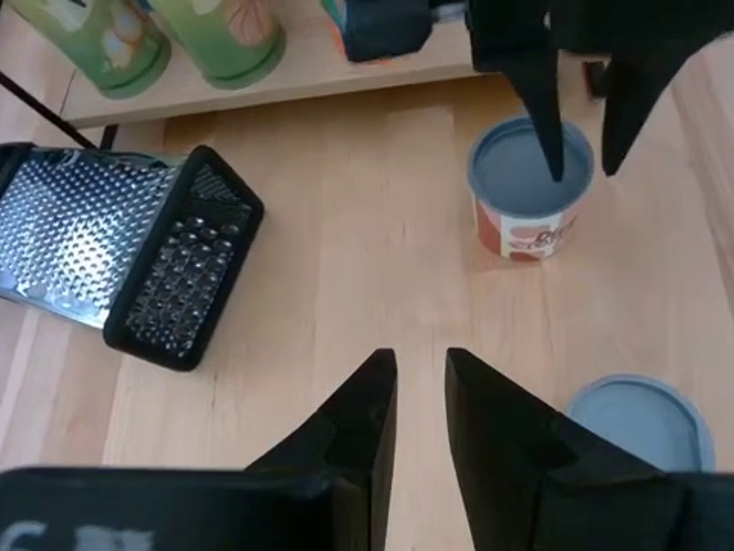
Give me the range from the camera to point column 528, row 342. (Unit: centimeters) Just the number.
28.1
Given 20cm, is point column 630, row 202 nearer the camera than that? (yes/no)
no
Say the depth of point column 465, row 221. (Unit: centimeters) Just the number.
31.9
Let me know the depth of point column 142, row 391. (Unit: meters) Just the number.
0.328
